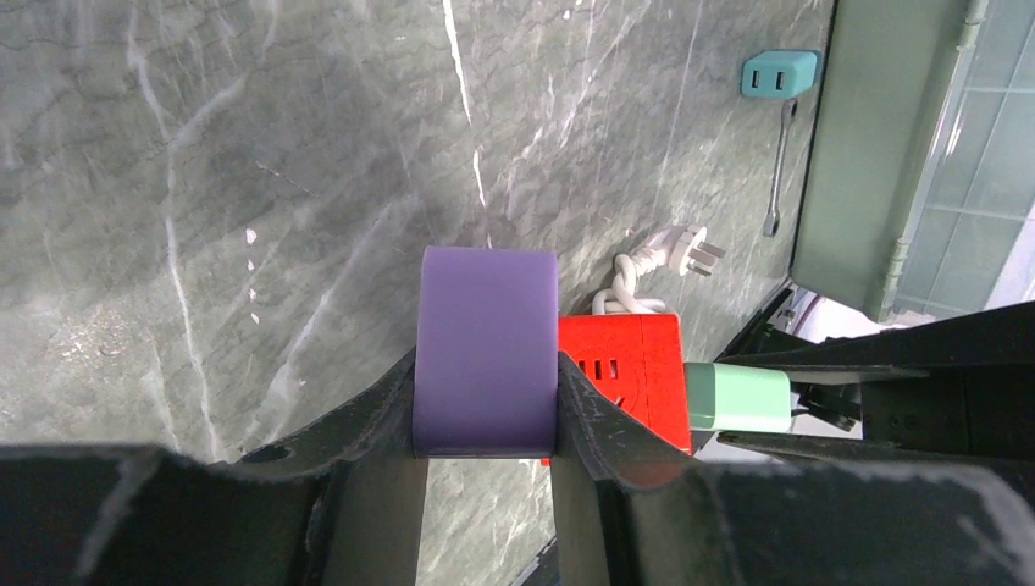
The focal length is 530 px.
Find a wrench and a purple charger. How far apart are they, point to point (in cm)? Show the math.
Wrench: pixel (789, 112), depth ~ 47.6 cm
Purple charger: pixel (486, 322), depth ~ 11.9 cm
Offset in the image plane ~ 30.8 cm
Depth offset = 47.6 - 11.9 = 35.7 cm
Distance = sqrt(offset in the image plane**2 + depth offset**2) = sqrt(30.8**2 + 35.7**2) = 47.2 cm
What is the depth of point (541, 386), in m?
0.12
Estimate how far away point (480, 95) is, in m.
0.23
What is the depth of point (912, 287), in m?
0.55
